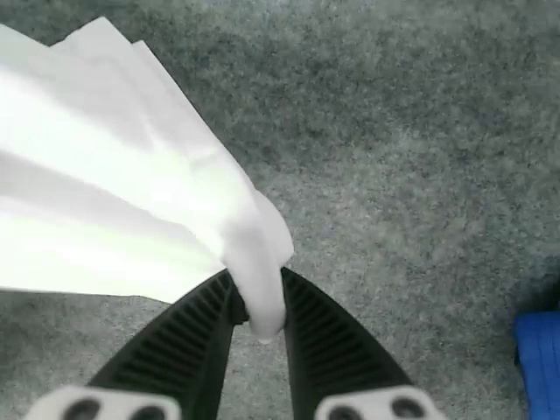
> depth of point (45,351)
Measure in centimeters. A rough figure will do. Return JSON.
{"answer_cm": 25}
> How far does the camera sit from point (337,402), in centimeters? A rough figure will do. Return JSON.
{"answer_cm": 7}
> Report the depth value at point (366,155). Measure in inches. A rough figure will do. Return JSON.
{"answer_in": 8}
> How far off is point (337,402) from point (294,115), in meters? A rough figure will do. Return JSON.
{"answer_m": 0.15}
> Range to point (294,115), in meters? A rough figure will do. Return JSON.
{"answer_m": 0.20}
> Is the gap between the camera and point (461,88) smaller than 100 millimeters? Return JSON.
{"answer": false}
